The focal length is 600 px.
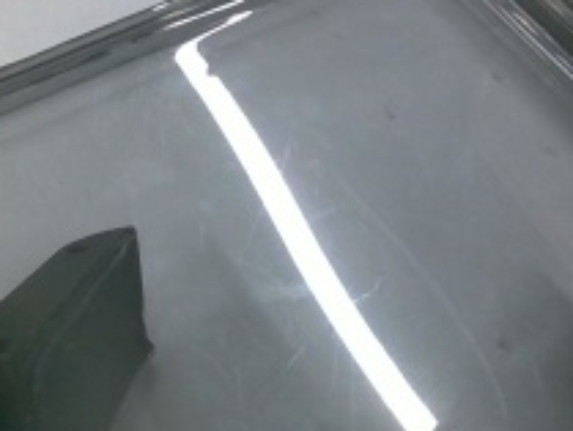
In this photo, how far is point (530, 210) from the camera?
0.116 m

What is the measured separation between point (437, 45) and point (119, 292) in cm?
9.7

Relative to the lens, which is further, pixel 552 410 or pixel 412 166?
pixel 412 166

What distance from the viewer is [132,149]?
126mm

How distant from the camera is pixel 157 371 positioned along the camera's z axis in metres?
0.103

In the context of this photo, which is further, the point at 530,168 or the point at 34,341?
the point at 530,168

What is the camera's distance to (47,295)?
6.8 centimetres

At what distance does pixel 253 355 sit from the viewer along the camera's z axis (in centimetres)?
10.4

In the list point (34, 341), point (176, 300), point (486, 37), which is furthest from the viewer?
point (486, 37)

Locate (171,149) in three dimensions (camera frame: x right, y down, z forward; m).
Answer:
(-0.024, -0.014, 0.126)

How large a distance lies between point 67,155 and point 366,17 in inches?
2.96

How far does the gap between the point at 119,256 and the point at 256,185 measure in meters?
0.047

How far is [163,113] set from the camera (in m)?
0.131

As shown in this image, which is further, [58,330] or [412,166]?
[412,166]

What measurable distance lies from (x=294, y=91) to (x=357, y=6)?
31 mm

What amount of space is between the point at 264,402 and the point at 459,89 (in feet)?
0.261

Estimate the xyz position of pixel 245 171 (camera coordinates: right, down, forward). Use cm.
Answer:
(-0.8, -0.9, 12.3)

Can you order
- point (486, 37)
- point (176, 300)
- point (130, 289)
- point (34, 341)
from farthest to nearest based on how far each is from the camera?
point (486, 37)
point (176, 300)
point (130, 289)
point (34, 341)

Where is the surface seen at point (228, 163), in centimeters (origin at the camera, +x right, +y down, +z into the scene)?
(-1.2, -1.1, 12.4)

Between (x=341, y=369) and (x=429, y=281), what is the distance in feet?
0.077

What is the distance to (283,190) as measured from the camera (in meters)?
0.120

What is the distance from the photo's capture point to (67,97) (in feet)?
0.437

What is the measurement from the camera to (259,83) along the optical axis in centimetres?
13.4
